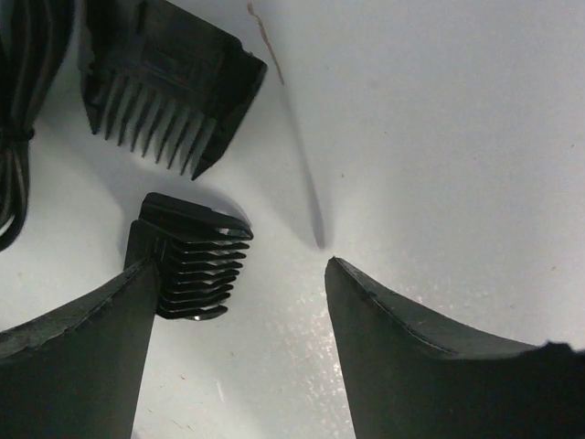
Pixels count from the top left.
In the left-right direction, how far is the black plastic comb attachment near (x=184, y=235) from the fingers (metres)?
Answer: left: 0.021
